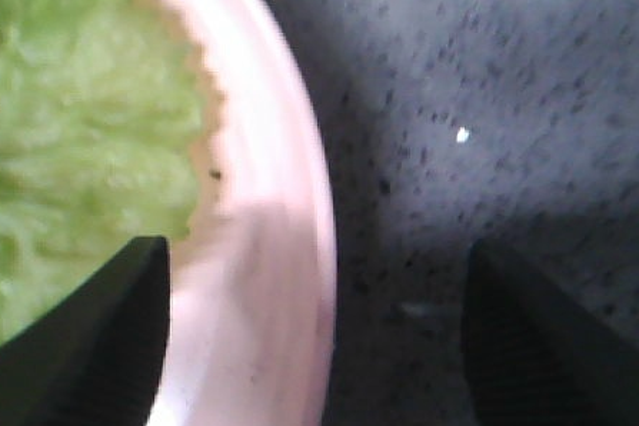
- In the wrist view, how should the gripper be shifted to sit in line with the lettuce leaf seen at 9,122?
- 6.7 cm to the left / 1.4 cm up.
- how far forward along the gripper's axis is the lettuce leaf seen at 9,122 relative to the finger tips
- 4.3 cm.
